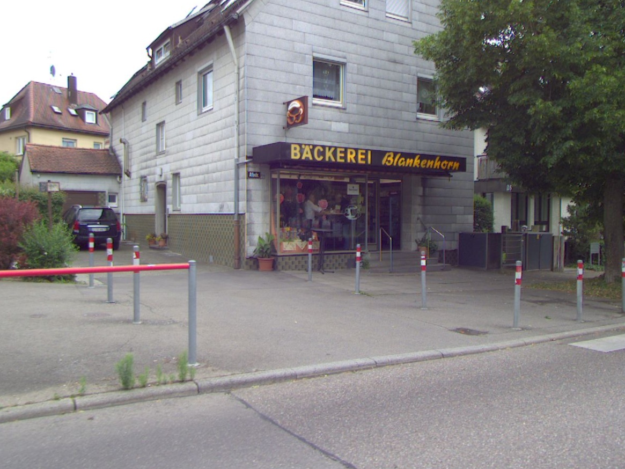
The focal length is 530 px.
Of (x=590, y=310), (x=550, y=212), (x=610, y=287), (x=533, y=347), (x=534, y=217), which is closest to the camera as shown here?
(x=533, y=347)

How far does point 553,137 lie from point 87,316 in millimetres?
9194

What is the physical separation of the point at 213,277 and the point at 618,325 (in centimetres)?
737

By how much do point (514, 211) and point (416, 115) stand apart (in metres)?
10.0

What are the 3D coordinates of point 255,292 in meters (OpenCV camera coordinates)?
(-1.05, 1.01, 9.60)

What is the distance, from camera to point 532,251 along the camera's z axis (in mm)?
18558

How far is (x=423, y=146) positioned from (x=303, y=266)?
6.26 meters

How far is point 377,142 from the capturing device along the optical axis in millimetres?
16059

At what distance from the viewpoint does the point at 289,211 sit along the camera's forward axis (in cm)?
1488

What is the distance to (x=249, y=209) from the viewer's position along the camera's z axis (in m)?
13.6

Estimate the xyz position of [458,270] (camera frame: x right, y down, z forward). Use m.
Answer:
(3.98, 0.94, 14.80)

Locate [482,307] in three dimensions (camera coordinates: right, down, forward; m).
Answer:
(2.86, 1.19, 9.19)

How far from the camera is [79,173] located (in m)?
22.5

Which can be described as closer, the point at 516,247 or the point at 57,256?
the point at 57,256

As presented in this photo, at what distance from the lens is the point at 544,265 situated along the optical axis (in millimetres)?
17599

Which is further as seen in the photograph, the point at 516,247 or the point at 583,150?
the point at 516,247

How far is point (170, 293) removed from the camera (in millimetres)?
9017

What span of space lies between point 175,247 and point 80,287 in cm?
833

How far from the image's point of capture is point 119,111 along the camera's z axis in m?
23.1

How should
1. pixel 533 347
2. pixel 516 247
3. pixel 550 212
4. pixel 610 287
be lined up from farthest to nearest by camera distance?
1. pixel 550 212
2. pixel 516 247
3. pixel 610 287
4. pixel 533 347

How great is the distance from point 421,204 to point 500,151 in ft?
16.9

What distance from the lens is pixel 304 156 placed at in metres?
13.8

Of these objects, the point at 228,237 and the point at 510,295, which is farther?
the point at 228,237
